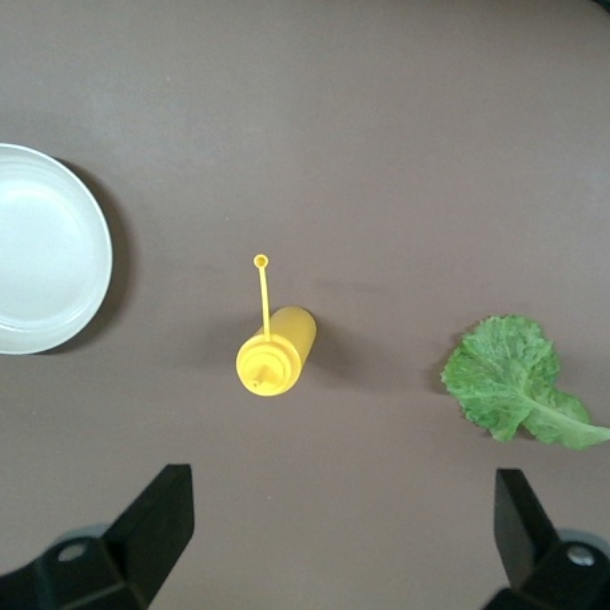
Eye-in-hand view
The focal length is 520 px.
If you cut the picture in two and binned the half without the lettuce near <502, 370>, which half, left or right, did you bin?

left

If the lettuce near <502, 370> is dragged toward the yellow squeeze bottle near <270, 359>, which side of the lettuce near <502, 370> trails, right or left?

right

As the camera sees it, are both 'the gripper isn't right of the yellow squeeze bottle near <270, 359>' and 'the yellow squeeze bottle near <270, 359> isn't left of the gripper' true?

no

